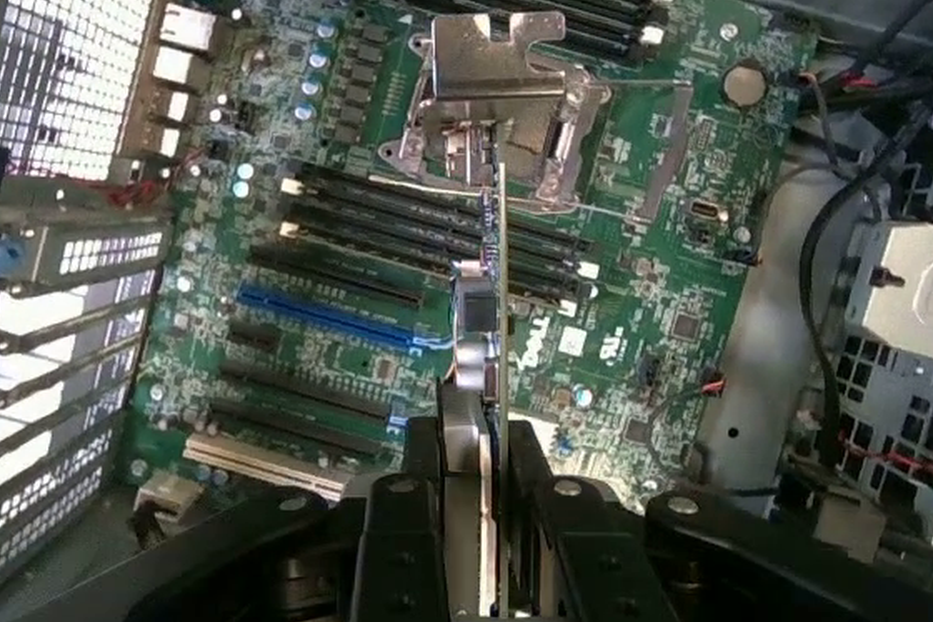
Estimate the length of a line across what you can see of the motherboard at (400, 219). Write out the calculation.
Actual size ~ 28.9 cm
Opposite edges: (176, 174), (741, 289)
Size in pixels = sqrt((741 - 176)**2 + (289 - 174)**2) = 577 px
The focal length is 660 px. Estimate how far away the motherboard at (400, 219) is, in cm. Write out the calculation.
Depth = focal length * actual size / size in pixels = 660 * 28.9 / 577 = 33.1 cm
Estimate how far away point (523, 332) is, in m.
0.33
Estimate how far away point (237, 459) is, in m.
0.33
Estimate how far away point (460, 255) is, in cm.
32.4
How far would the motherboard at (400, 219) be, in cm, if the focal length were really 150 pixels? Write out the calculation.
Depth = focal length * actual size / size in pixels = 150 * 28.9 / 577 = 7.5 cm
